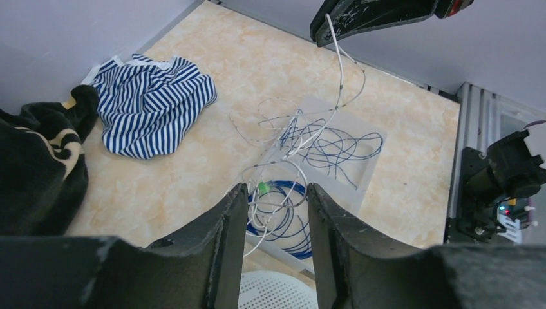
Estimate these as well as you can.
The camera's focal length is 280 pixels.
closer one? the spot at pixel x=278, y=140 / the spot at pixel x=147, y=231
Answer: The spot at pixel x=147, y=231
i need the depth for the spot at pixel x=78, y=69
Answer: About 52.8 cm
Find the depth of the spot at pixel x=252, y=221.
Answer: About 44.7 cm
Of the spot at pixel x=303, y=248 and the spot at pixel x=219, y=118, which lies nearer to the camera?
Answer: The spot at pixel x=303, y=248
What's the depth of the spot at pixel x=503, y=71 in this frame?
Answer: About 64.4 cm
